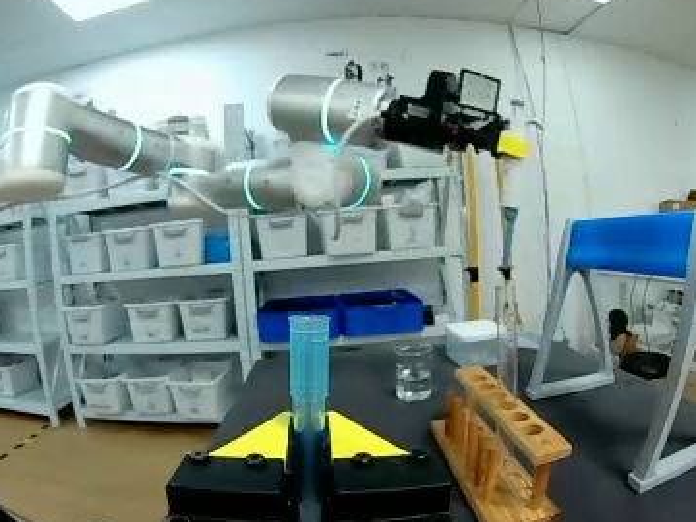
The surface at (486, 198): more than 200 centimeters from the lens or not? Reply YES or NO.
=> YES
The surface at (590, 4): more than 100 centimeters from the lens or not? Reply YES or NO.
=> YES
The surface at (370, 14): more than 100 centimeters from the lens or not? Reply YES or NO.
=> YES
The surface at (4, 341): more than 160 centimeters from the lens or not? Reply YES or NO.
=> YES
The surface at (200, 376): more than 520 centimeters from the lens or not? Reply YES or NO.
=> NO
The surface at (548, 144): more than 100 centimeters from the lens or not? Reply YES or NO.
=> YES
